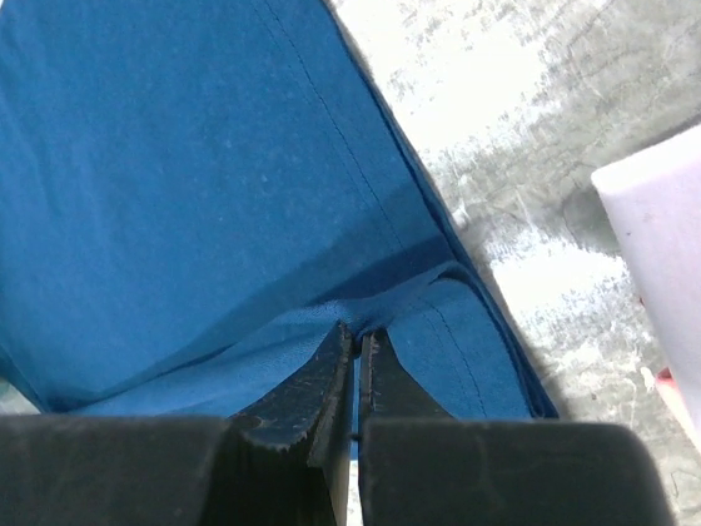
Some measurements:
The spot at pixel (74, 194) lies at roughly 32.2 cm from the camera.
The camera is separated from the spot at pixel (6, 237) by 41.2 cm.
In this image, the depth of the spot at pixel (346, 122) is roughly 18.5 cm.
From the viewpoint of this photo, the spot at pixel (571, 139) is 14.3 cm away.
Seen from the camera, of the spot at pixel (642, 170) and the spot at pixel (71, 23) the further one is the spot at pixel (71, 23).
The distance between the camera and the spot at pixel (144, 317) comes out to 34.3 cm.
